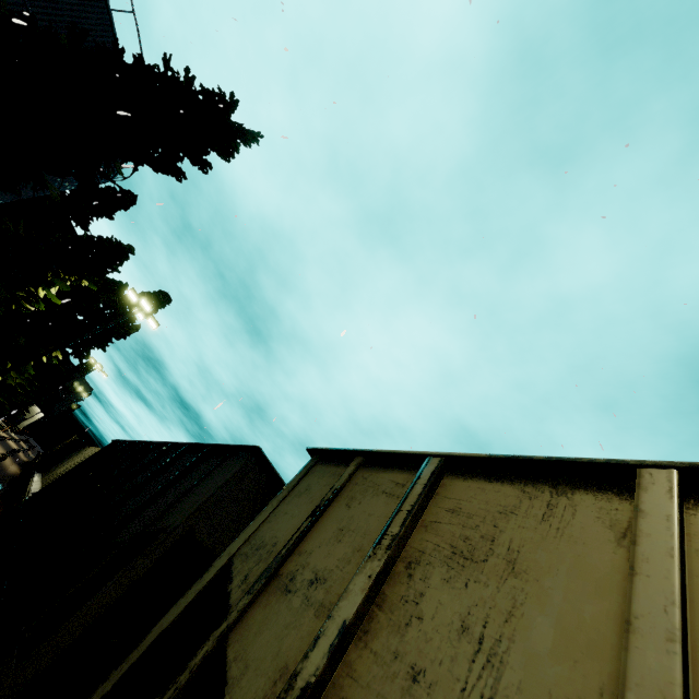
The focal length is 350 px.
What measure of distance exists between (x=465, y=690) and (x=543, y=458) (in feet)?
3.56

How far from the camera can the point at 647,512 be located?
138 centimetres

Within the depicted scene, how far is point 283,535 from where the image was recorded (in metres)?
2.60

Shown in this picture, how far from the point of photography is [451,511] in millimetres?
1993

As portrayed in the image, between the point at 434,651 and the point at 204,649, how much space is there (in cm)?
137

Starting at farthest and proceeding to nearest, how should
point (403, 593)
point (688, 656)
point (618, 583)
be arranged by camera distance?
point (403, 593), point (618, 583), point (688, 656)

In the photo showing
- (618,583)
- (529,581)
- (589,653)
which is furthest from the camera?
(529,581)

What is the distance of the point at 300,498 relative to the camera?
2934 millimetres

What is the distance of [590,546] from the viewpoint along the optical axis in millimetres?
1456

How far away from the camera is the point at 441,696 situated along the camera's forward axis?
1269 millimetres

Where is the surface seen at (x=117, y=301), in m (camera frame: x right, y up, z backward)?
(-22.83, 4.67, -34.38)

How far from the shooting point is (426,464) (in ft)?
7.70

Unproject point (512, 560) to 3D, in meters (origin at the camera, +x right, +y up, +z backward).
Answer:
(0.73, -0.95, -1.57)

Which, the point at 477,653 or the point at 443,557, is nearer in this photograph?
the point at 477,653

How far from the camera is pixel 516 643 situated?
1293mm

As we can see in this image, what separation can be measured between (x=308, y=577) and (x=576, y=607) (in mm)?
1421

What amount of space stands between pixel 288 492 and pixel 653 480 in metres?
2.55

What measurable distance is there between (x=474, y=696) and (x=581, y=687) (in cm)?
35

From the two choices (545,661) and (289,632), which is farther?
(289,632)

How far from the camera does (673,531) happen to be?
1281 mm

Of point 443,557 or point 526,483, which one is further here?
point 526,483

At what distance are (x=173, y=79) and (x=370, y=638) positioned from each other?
53.1ft

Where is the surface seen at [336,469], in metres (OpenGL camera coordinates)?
(-0.11, -1.05, -3.06)
